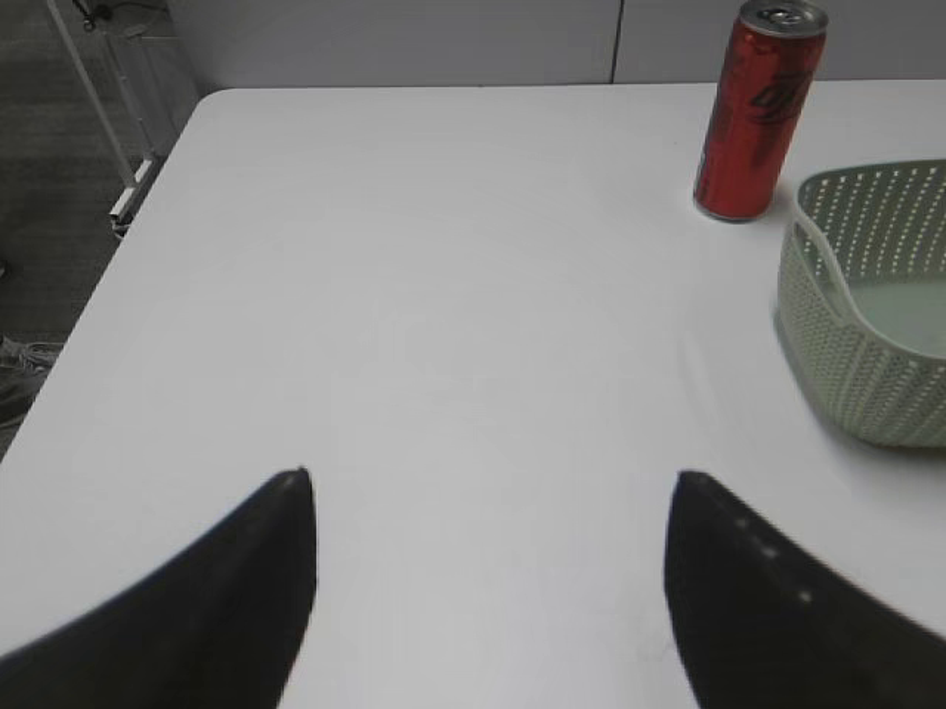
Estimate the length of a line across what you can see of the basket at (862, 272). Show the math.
Actual size ~ 16.2 cm
Edge pixels: (862, 167), (862, 437)
Size in the image = 437 - 167 = 270 px
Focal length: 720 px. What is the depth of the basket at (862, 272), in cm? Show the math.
Distance from the camera = focal length * actual size / size in the image = 720 * 16.2 / 270 = 43.2 cm
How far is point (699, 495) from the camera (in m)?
0.106
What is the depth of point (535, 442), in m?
0.413
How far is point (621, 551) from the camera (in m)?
0.367
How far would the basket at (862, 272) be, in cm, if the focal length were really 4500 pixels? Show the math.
Distance from the camera = focal length * actual size / size in the image = 4500 * 16.2 / 270 = 270.0 cm
